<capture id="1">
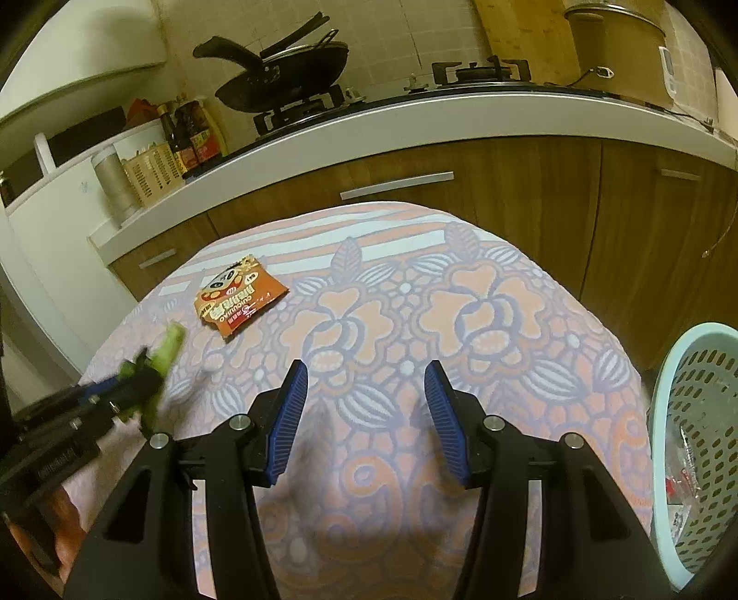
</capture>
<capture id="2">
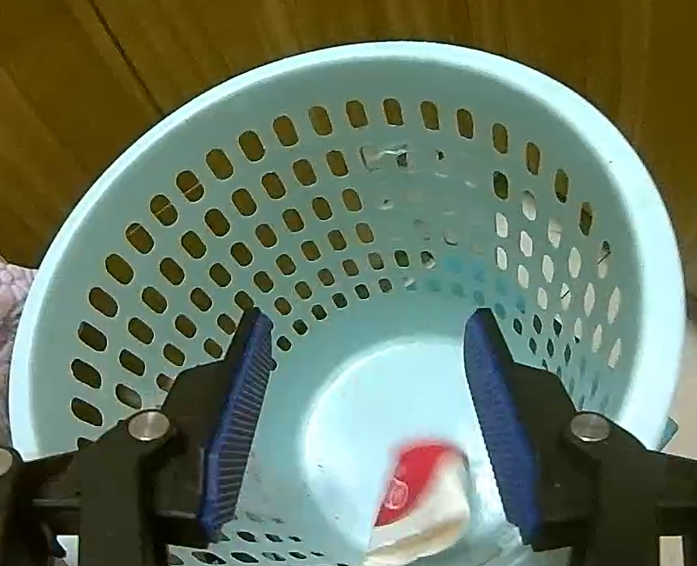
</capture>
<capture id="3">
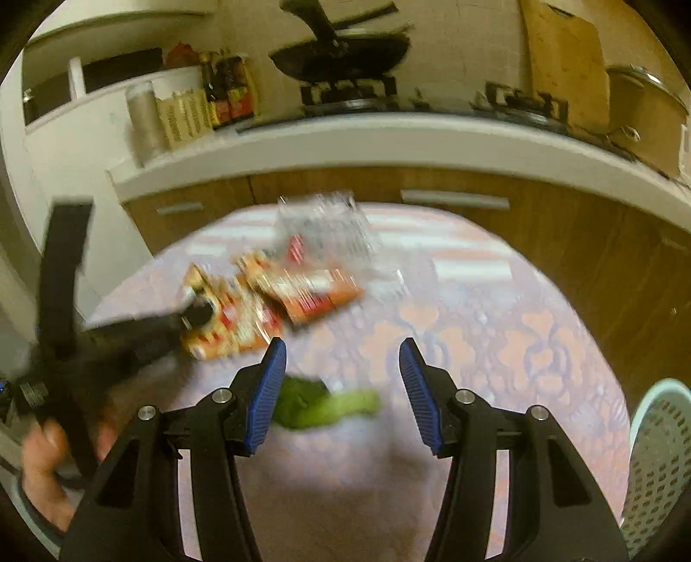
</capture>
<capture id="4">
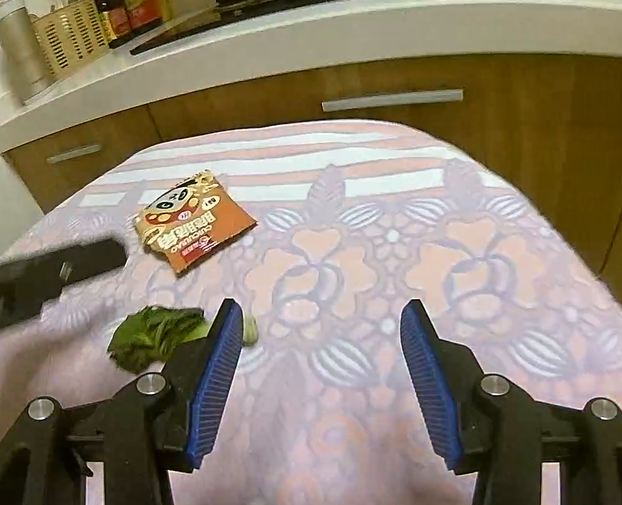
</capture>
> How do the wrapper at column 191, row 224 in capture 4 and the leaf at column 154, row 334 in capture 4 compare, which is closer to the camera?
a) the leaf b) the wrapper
a
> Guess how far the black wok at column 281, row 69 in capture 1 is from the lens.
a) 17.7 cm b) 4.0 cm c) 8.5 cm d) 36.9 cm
d
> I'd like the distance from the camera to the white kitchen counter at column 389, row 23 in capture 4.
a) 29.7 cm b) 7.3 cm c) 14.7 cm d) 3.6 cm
a
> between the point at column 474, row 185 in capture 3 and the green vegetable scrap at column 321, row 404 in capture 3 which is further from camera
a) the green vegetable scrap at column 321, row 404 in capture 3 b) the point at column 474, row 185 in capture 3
b
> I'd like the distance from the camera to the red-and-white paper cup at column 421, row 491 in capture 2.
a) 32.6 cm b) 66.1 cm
a
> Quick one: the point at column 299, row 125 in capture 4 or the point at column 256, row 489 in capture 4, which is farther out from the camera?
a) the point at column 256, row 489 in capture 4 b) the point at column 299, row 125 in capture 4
b
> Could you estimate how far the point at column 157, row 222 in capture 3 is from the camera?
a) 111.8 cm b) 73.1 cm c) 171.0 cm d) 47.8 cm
d
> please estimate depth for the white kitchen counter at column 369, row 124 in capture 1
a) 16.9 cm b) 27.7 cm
b
